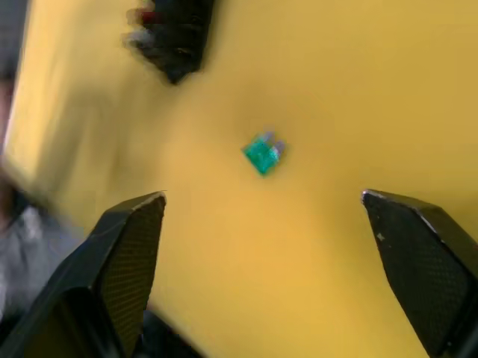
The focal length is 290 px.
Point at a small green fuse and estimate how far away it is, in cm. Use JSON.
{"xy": [262, 155], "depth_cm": 12.7}
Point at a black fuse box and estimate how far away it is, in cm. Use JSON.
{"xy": [174, 36], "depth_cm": 16.8}
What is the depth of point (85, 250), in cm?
6.2
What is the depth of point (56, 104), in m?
0.314
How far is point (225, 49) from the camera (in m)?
0.154
